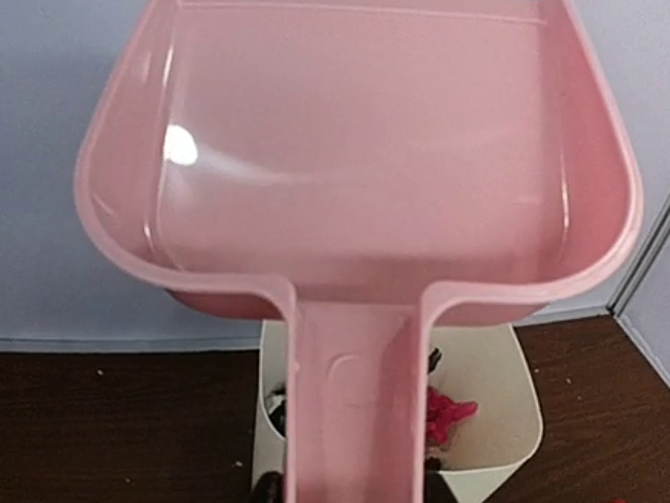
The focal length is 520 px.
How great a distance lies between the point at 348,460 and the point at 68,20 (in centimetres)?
49.4

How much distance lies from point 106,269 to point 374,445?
58.8cm

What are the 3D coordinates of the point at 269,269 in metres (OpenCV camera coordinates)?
(-0.017, 0.005, 0.135)

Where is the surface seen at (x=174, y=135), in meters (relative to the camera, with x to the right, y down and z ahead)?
(-0.048, -0.034, 0.146)

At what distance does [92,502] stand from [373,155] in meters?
0.512

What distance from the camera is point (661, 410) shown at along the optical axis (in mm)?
727

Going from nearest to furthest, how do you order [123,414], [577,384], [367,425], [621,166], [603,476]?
[367,425], [621,166], [123,414], [603,476], [577,384]

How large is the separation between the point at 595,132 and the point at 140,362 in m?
0.628

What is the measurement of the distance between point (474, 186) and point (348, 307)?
0.213 ft

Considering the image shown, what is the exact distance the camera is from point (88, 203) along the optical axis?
10.7 centimetres

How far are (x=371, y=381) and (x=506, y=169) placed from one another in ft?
0.265

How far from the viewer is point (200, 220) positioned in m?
0.139

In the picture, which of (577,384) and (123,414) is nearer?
(123,414)

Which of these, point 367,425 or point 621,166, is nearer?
point 367,425

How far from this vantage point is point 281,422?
0.460 metres

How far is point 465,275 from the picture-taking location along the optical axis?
134mm

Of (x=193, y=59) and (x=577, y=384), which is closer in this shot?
(x=193, y=59)

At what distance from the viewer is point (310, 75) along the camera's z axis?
15.1cm

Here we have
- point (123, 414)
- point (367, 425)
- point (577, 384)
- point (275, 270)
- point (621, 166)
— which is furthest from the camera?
point (577, 384)

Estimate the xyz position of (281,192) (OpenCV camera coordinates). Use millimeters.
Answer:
(-15, -16, 142)

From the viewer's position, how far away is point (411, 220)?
139 millimetres

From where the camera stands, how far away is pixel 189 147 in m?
0.145

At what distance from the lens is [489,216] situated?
0.452 feet
